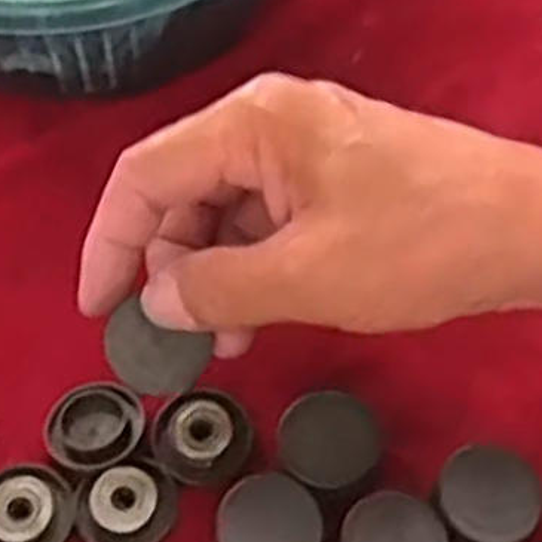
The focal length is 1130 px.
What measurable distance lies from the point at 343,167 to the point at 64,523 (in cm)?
15.9

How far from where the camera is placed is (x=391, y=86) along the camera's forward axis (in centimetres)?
46.3

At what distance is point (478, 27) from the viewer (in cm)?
48.3

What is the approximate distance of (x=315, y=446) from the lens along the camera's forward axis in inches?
14.66

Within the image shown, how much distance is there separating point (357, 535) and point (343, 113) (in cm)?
13.7

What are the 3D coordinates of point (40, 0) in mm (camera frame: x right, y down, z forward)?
(-78, -92, 377)

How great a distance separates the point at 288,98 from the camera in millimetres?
306

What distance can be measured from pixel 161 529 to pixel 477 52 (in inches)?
9.38

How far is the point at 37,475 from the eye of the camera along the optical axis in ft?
1.231

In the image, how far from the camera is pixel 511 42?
1.570ft

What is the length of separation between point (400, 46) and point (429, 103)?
2.9 cm

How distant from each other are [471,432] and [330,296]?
11.7cm

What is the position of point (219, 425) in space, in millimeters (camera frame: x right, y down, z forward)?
(-18, 52, 383)

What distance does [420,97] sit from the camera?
463 millimetres

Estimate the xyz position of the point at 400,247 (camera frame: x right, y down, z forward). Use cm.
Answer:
(3.3, -0.6, 29.5)

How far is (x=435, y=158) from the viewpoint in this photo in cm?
29.7

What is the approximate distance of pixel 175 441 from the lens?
1.250 feet

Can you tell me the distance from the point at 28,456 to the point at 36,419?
14 mm
